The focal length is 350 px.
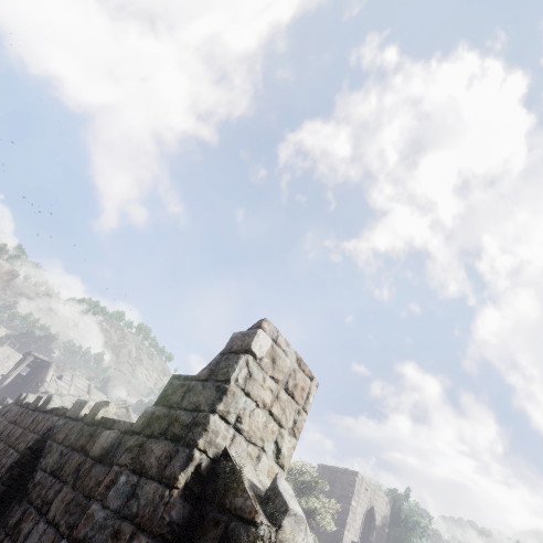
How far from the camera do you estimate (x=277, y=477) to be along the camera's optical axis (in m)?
3.16

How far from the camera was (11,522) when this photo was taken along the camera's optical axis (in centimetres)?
530

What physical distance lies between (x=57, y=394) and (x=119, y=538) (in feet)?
108

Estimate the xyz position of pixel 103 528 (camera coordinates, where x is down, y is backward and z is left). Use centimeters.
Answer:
(247, -334, 159)

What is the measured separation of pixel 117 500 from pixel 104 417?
2.56 m

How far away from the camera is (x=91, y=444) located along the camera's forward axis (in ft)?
17.7

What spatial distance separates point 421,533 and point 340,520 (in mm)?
11389

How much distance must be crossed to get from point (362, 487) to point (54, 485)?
30.1 metres

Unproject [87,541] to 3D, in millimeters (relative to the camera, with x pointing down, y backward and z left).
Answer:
(2597, -3343, 1742)

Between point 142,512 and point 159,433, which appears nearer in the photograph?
point 142,512

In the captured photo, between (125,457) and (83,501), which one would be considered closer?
(125,457)

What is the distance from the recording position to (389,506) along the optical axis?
101 ft

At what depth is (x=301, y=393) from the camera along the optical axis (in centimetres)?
446

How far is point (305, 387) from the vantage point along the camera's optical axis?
4.52 m

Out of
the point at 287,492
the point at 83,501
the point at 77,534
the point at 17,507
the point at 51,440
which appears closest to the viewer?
the point at 287,492

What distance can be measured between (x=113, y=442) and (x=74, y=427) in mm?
1801

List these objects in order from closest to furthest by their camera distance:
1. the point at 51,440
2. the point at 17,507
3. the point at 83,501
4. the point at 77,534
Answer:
the point at 77,534 → the point at 83,501 → the point at 17,507 → the point at 51,440

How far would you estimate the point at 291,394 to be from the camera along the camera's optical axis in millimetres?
4330

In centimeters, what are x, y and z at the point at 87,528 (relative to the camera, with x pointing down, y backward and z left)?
(258, -348, 182)

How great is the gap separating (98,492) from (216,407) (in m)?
1.64

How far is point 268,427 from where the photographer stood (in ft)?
13.1

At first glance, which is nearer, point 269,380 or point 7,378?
point 269,380

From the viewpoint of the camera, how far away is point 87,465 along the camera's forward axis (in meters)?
5.04
